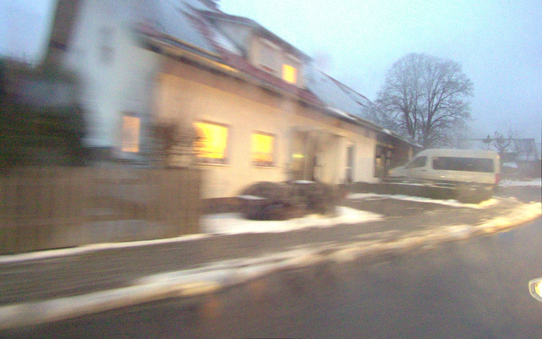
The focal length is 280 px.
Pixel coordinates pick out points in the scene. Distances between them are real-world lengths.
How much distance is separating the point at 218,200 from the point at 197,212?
9.95 ft

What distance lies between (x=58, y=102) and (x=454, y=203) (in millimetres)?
12982

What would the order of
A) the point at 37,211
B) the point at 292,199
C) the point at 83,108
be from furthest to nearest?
the point at 292,199, the point at 83,108, the point at 37,211

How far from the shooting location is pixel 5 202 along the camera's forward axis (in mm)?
3917

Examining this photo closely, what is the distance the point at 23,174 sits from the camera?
4.07 meters

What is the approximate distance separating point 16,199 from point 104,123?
17.2 ft

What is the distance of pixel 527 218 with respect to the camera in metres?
9.52

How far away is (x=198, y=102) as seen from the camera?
7662mm

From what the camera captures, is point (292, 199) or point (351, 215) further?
point (351, 215)

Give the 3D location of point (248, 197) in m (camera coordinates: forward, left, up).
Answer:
(6.73, 0.59, -0.60)

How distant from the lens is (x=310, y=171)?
12.5 m

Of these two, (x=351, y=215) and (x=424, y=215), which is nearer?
(x=351, y=215)

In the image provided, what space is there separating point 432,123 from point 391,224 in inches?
1599

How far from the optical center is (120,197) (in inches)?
183

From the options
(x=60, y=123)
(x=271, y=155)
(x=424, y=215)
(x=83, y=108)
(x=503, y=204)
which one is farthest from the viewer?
(x=503, y=204)

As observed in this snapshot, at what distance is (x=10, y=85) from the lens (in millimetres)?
4026

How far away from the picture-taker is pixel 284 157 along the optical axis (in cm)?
1075

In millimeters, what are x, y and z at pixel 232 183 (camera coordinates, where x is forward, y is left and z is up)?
(8762, 1287, -358)

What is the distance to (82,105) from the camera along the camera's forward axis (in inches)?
208

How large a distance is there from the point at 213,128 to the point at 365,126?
9.87 metres

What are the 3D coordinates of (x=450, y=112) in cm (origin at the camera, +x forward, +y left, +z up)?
(4864, -3114, 988)

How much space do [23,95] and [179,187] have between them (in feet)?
8.65

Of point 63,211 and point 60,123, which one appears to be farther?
point 60,123
